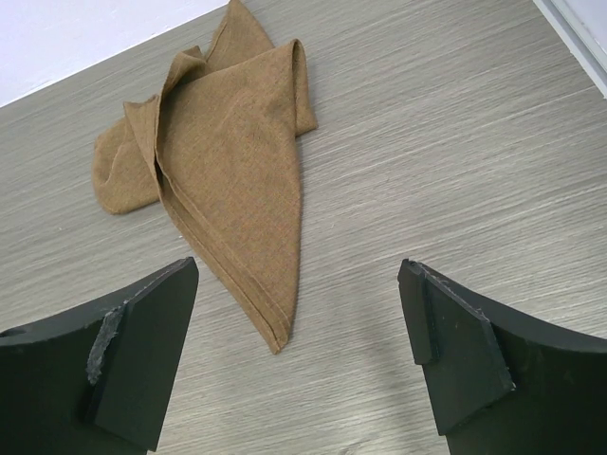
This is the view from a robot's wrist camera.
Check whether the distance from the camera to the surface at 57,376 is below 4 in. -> yes
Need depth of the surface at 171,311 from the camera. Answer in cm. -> approximately 12.3 cm
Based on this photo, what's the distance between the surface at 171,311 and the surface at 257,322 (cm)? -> approximately 21.5 cm
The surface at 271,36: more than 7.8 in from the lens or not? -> yes
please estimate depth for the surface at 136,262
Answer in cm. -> approximately 39.5 cm
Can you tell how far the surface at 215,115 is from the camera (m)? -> approximately 0.407 m
